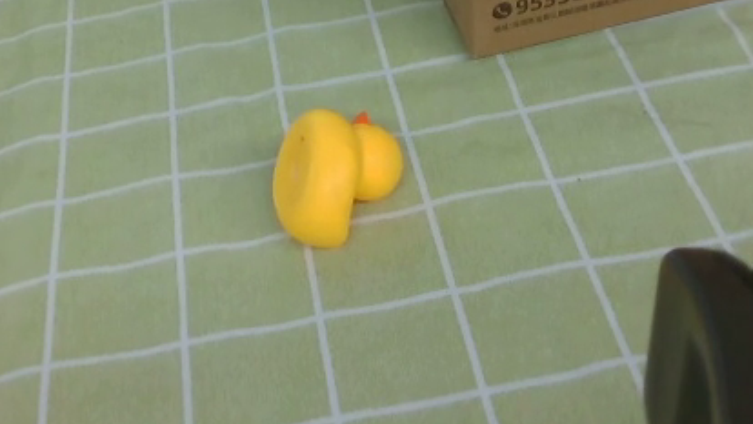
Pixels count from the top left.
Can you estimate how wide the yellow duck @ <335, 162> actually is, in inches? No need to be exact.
It measures about 2 inches.
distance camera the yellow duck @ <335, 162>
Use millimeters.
About 399 millimeters.
